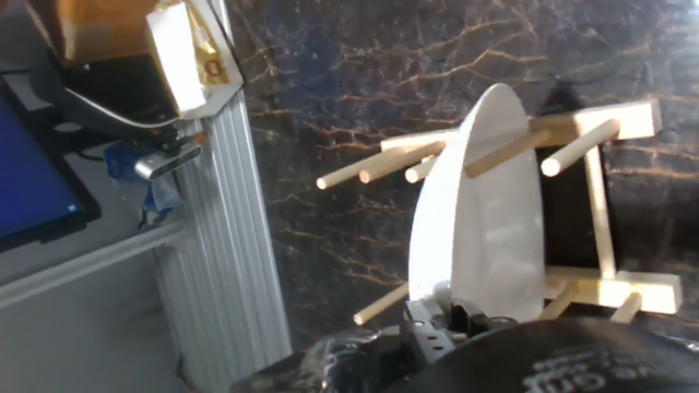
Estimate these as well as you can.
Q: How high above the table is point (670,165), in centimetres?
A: around 0.0 centimetres
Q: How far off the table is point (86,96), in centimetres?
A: around 14.9 centimetres
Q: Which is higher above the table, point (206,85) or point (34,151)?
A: point (34,151)
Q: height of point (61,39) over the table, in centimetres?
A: around 15.1 centimetres
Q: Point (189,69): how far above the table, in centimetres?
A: around 6.5 centimetres
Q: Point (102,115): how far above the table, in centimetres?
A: around 13.8 centimetres
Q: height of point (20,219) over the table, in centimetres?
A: around 26.0 centimetres
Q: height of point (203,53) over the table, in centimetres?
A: around 5.1 centimetres
